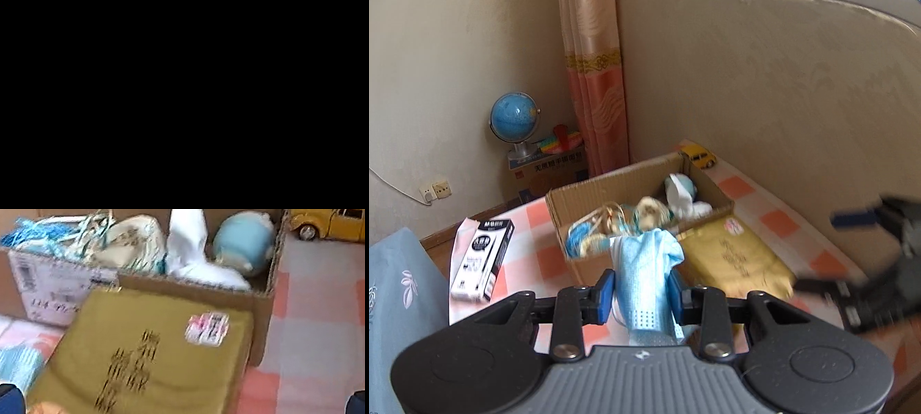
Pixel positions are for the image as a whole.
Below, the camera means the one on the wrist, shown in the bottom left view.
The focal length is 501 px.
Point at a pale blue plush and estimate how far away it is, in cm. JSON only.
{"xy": [245, 240], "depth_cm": 35.6}
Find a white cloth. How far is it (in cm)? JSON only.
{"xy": [188, 226], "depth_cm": 31.2}
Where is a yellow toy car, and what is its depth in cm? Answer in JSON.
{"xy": [352, 216], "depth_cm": 42.7}
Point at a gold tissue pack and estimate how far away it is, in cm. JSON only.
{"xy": [131, 394], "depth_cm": 22.5}
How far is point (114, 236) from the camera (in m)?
0.35
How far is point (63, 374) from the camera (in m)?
0.23
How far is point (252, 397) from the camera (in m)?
0.30
